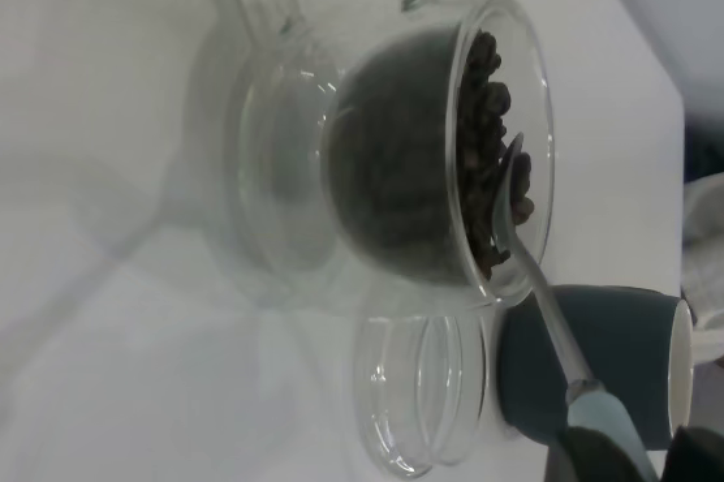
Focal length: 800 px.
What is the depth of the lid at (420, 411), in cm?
37.7
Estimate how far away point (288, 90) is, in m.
0.274
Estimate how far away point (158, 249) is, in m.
0.229
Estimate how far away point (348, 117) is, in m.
0.237
